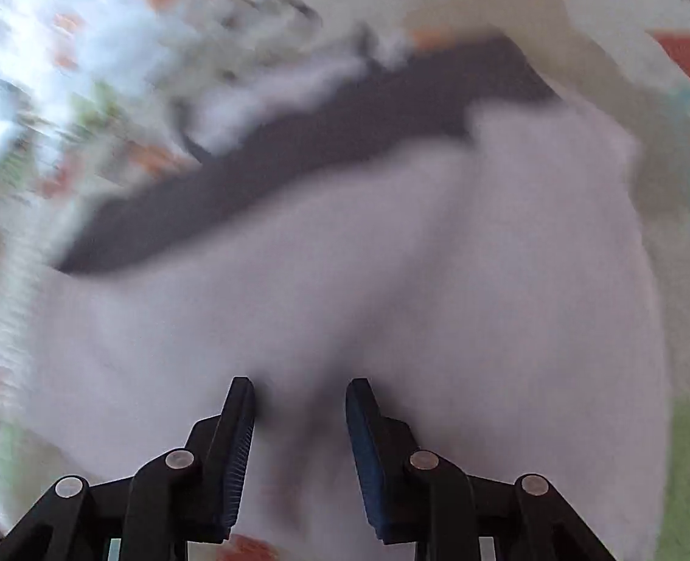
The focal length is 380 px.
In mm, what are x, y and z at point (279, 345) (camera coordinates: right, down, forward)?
(-24, 25, 138)

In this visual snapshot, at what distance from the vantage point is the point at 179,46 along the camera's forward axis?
1.056 feet

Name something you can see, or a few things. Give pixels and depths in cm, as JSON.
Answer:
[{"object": "lilac garment", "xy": [364, 285], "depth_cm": 13.5}]

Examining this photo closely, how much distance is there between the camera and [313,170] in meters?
0.176

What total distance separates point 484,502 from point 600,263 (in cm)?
9.6

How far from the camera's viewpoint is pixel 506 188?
0.449 feet

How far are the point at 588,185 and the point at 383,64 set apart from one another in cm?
13.1

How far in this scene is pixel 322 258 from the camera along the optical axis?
0.497 ft

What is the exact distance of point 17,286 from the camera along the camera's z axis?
1.166 feet

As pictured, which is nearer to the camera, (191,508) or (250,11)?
(191,508)

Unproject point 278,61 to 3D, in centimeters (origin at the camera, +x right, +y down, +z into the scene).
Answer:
(-4.4, -16.1, 23.8)

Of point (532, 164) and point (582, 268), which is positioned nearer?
point (582, 268)

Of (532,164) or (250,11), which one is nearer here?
(532,164)

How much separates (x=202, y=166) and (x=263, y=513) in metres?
0.203

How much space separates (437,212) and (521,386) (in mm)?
72

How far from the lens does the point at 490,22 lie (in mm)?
178

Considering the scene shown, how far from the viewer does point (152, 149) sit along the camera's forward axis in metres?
0.284

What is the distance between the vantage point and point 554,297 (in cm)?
11.7
